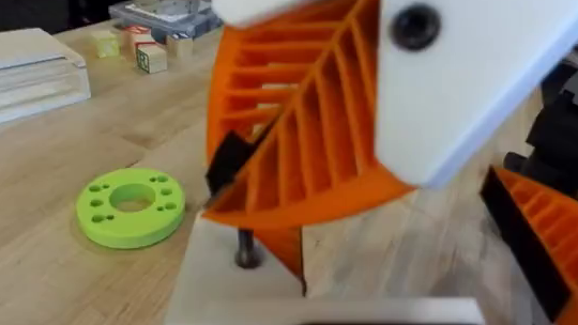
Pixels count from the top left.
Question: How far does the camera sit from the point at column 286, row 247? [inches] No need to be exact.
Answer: ~5 inches

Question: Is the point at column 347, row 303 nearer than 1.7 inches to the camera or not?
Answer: nope

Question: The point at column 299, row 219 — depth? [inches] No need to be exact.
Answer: ~4 inches

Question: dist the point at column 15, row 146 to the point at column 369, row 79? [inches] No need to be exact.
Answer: ~17 inches

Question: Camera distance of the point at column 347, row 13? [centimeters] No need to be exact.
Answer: ~12 centimeters

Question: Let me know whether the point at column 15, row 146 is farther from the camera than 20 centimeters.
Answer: yep

